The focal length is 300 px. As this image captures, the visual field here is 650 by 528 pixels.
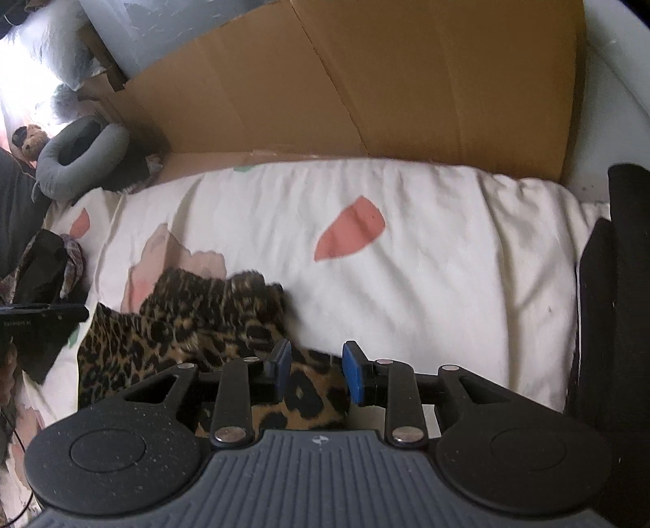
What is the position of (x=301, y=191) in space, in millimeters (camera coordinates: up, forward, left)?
(96, 329, 24)

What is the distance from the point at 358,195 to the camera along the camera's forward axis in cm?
29.0

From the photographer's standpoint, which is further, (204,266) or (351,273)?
(204,266)

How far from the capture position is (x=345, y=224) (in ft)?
0.911

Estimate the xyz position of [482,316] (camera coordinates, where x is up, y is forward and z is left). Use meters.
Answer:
(-0.027, 0.181, -0.107)

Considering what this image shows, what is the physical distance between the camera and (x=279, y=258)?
0.287m

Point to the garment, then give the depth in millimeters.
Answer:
[183, 329], 226 millimeters

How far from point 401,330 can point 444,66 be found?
21.3 centimetres

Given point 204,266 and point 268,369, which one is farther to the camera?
point 204,266

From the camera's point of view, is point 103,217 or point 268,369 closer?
point 268,369

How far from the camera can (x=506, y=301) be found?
177 mm

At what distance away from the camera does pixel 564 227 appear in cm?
18.2

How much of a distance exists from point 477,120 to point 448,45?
0.077m

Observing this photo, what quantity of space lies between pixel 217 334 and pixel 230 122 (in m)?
0.353

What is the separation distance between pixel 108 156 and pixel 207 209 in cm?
38.8

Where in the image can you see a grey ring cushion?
[81, 159]

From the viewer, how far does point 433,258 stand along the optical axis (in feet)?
0.738

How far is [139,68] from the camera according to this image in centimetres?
42.0

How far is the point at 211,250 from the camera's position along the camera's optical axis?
329 mm
